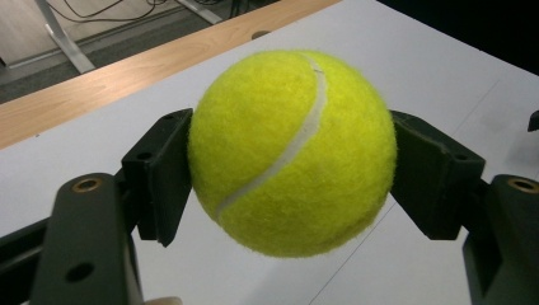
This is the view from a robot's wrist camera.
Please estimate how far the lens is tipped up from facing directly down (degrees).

~38 deg

